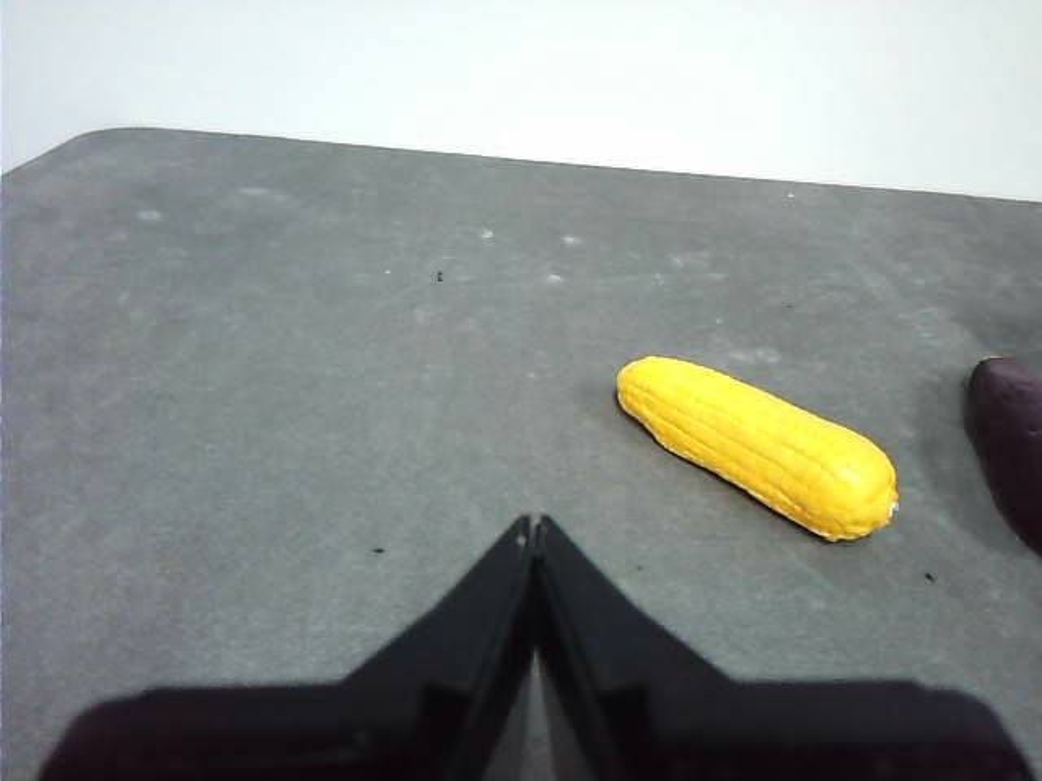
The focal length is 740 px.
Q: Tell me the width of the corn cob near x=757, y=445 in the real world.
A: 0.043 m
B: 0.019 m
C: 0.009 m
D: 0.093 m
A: A
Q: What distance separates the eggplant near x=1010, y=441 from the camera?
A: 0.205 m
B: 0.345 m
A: B
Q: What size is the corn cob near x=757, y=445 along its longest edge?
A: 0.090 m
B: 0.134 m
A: B
